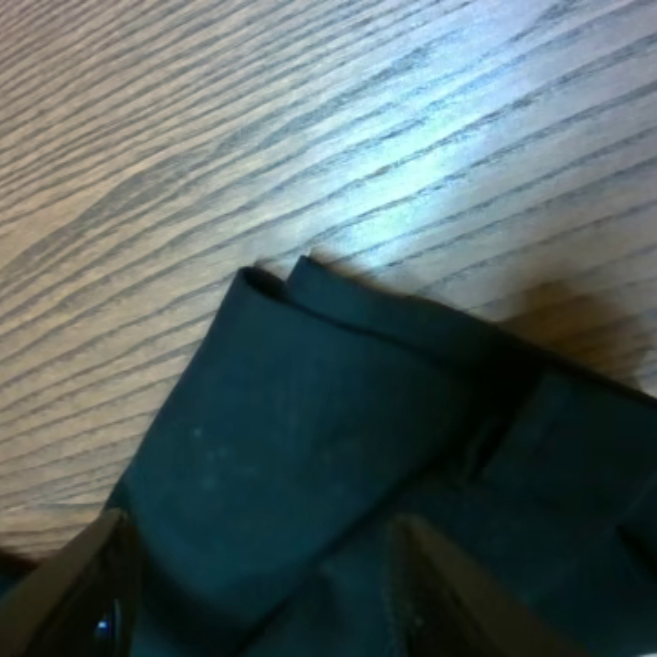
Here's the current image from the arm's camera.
**Question:** aligned with the black fabric at (364,409) within 4 cm?
1) Yes
2) No
**Answer:** 2

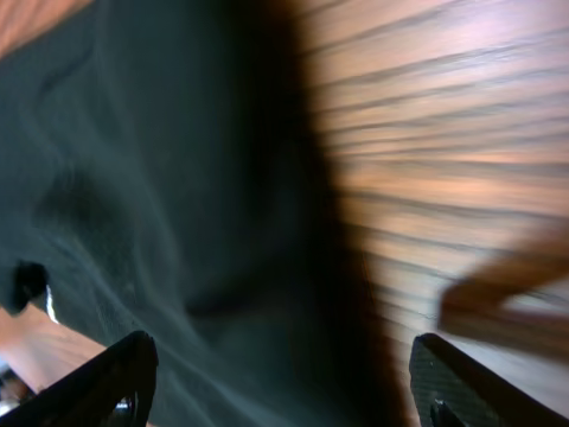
**Question:** aligned with the black cloth at (113,161) within 4.4 cm?
1) Yes
2) No
**Answer:** 2

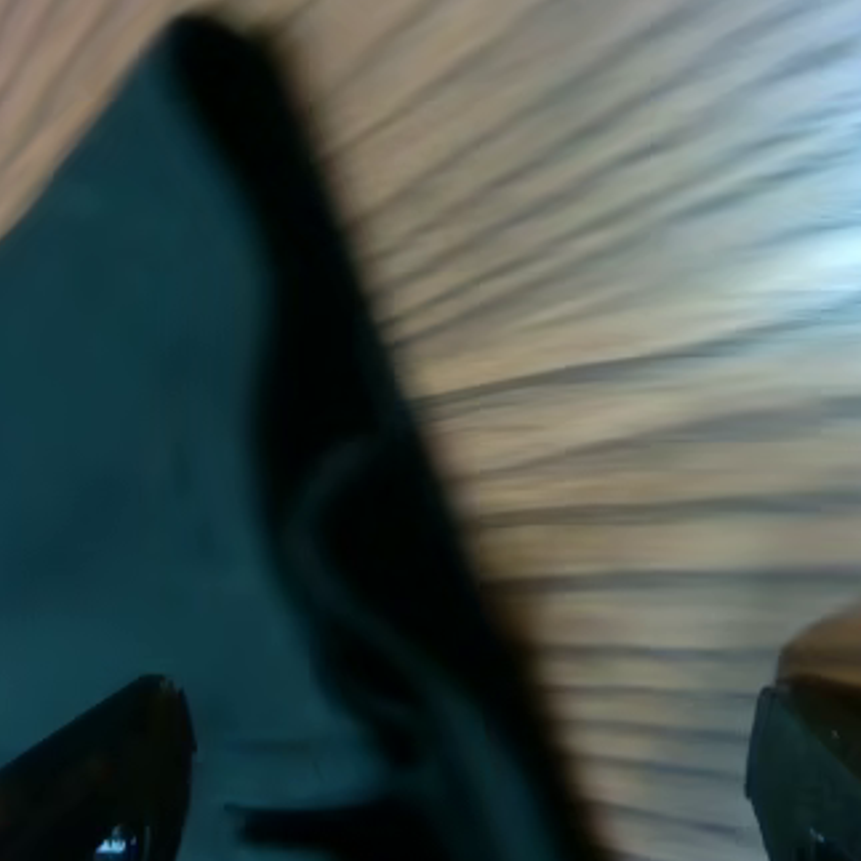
**Question:** aligned with the black fabric at (115,499) within 5.1 cm?
1) No
2) Yes
**Answer:** 1

